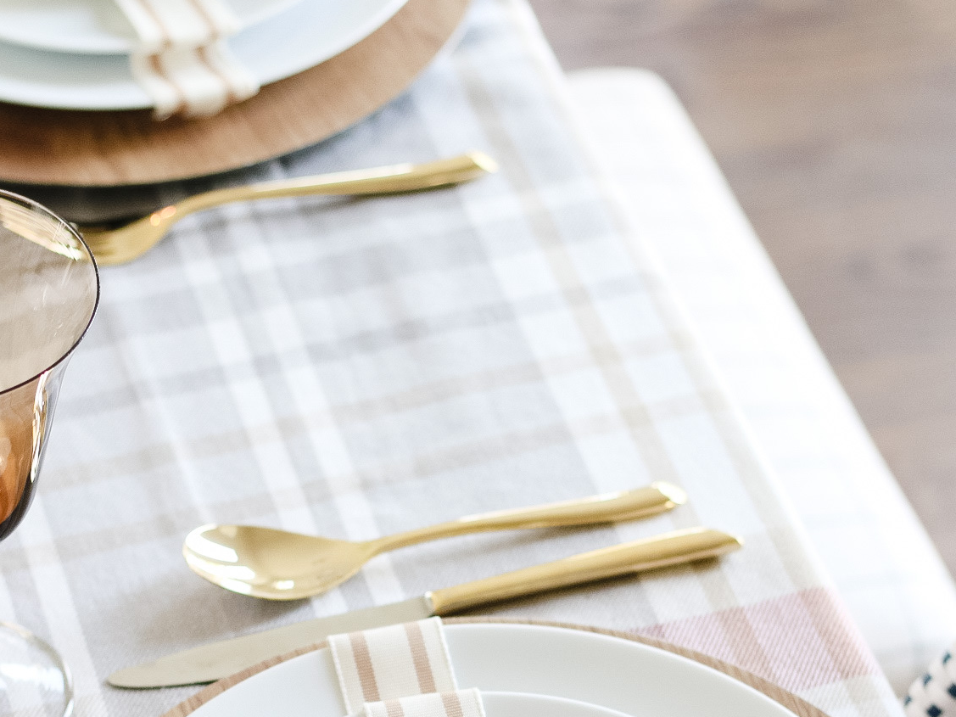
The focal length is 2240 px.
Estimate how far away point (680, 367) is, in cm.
96.1
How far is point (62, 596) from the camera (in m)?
0.86
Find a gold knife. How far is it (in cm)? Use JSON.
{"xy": [426, 607], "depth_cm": 84.2}
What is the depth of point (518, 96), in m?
1.08
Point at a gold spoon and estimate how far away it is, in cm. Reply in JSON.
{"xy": [348, 557], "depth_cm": 87.5}
